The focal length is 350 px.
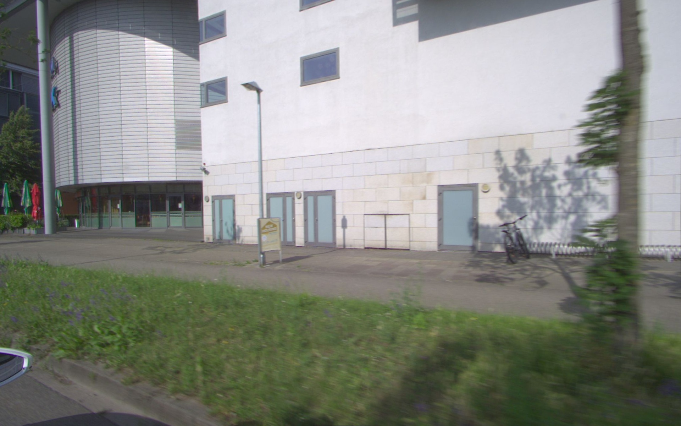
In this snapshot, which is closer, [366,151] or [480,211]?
[480,211]

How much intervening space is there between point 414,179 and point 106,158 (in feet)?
76.2

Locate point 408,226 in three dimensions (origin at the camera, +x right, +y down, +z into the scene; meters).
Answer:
(2.37, 0.23, 12.27)

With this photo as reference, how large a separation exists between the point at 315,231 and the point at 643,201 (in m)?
12.0

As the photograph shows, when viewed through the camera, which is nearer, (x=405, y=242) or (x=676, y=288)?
(x=676, y=288)

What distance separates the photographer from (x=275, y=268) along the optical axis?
906 cm

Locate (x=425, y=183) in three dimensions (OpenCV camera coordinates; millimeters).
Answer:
(2916, -1185, 11945)

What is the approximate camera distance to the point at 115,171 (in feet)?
81.0

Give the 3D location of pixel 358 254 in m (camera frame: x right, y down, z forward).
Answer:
(0.58, 1.12, 11.78)

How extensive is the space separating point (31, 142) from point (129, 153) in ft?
107

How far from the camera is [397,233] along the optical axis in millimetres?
12471

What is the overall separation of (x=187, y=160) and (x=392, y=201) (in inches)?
700

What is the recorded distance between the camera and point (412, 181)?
1216 cm

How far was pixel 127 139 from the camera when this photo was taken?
24434 millimetres

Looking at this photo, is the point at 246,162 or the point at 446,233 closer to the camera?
the point at 446,233

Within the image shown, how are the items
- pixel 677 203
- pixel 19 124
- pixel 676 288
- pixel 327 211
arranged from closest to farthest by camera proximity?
pixel 676 288 < pixel 677 203 < pixel 327 211 < pixel 19 124

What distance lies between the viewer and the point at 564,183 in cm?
1008

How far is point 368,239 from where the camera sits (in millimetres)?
12976

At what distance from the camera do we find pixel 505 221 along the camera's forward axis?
10.8m

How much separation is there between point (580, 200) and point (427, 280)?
6.05 meters

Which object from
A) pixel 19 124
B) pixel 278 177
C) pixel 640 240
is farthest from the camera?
pixel 19 124

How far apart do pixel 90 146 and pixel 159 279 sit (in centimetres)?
2429

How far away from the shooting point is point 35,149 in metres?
46.6
